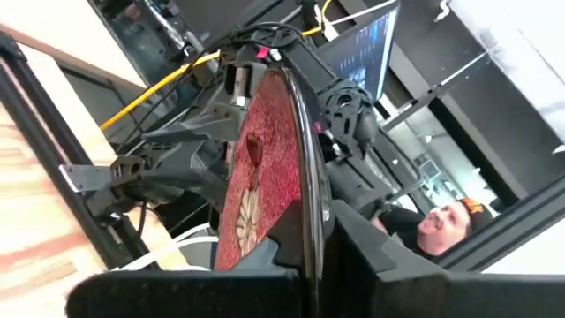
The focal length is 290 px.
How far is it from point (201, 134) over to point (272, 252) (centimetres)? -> Around 22.9 cm
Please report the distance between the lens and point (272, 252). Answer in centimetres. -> Around 6.5 cm
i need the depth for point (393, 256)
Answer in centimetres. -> Around 6.3 cm
